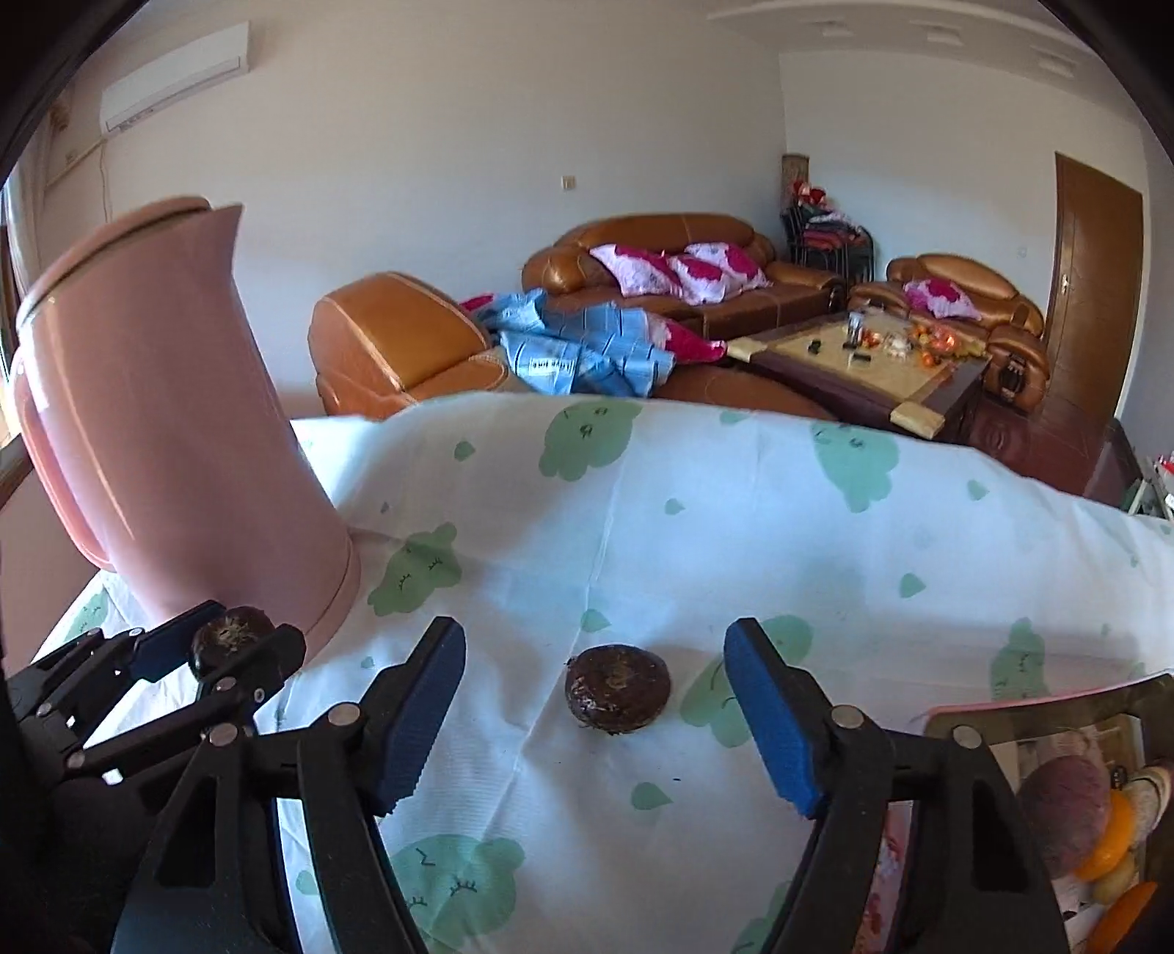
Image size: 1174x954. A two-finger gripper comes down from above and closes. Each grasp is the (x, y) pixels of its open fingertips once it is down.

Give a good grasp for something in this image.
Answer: [[542, 701], [696, 688]]

